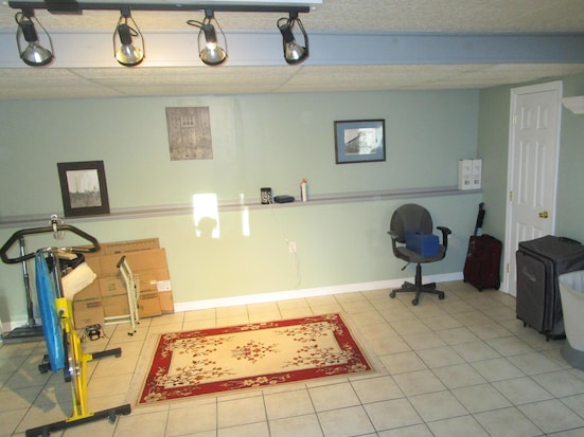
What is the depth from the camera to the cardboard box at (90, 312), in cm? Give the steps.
Edges: (73, 314), (104, 314)
Real span across the view ≈ 29.1 cm
Span in the image = 104 − 73 = 31 px
Focal length ≈ 480 px
Depth = focal length × real span ÷ span in the image = 480 × 29.1 ÷ 31 = 450.6 cm
